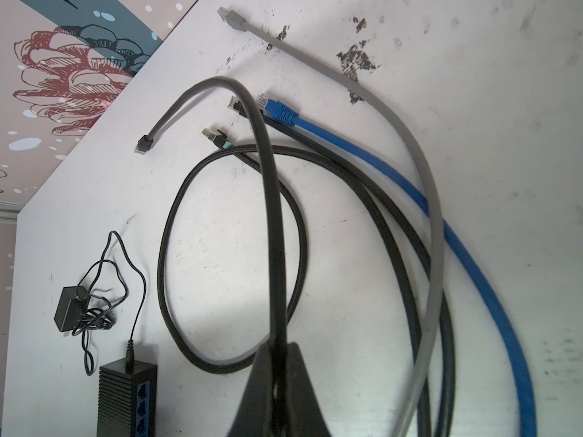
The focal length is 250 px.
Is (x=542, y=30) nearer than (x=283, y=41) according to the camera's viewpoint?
Yes

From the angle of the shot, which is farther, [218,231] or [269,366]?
[218,231]

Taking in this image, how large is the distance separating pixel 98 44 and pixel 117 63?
0.032m

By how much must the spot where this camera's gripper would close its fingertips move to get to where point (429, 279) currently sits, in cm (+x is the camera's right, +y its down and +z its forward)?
(8.6, -1.6, 5.3)

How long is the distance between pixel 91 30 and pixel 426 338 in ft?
1.725

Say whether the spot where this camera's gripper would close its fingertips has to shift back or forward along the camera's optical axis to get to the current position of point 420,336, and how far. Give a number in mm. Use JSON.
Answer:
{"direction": "forward", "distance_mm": 53}

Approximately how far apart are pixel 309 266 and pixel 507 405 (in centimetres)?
12.4

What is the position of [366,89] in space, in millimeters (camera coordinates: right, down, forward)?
(55, -90, 184)

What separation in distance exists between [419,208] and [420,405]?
0.105 metres

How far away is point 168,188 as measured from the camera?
28.9 centimetres

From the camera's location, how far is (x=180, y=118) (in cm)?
29.4

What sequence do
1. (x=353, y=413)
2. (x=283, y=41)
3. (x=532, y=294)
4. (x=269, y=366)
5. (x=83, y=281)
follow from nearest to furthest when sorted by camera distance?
1. (x=269, y=366)
2. (x=532, y=294)
3. (x=353, y=413)
4. (x=283, y=41)
5. (x=83, y=281)

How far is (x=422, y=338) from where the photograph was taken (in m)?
0.142

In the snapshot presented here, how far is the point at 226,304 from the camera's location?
0.225 metres

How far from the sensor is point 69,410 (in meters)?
0.340

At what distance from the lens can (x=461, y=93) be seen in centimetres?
15.5

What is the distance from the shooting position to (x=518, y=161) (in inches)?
5.47

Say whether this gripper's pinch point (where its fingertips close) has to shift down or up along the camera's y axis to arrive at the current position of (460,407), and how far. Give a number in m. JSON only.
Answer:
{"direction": "down", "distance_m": 0.046}

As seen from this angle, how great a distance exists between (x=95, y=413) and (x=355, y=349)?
365mm

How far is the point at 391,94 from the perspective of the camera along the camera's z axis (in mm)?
175

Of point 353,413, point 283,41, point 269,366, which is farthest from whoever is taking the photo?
point 283,41

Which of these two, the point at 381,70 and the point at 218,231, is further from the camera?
the point at 218,231

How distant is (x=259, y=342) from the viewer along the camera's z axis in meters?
0.203

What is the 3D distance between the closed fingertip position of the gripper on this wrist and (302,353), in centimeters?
10.0

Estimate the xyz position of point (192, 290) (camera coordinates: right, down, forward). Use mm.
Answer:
(-102, 69, 247)

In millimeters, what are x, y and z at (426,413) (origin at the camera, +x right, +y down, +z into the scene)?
(73, 100, 140)

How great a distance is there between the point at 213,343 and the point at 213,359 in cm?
1.3
